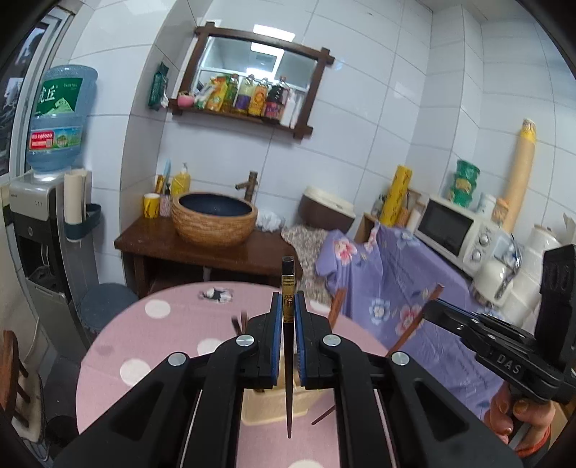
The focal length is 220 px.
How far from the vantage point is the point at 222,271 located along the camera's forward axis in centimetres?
103.9

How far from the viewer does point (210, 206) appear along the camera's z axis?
3.431 ft

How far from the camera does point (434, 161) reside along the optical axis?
1.041m

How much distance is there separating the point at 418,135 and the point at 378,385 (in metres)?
1.575

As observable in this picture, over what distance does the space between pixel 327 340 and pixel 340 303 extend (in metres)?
0.282

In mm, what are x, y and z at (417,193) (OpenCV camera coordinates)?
(749, -278, 1101)

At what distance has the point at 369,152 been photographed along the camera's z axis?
1226mm

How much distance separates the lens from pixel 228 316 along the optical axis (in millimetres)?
555

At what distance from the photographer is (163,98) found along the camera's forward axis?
67.6 cm

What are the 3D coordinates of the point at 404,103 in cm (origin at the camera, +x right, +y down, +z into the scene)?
(76.8, -92.0, 110.6)

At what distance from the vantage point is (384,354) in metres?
0.545

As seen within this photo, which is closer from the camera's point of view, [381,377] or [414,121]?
[381,377]

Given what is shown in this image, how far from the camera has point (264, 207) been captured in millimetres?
1252

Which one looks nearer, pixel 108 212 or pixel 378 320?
pixel 108 212

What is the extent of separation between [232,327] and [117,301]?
2.026 feet

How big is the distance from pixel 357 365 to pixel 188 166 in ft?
4.024

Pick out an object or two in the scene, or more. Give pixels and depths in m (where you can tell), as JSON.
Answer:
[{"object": "microwave", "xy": [449, 230], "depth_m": 0.834}, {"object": "water dispenser", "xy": [36, 230]}, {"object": "round pink dotted table", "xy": [162, 334], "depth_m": 0.422}, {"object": "gold band", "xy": [288, 300]}, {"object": "beige holder", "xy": [266, 410], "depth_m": 0.275}, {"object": "woven basin", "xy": [214, 219], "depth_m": 0.774}]

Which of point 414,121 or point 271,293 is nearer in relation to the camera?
point 271,293
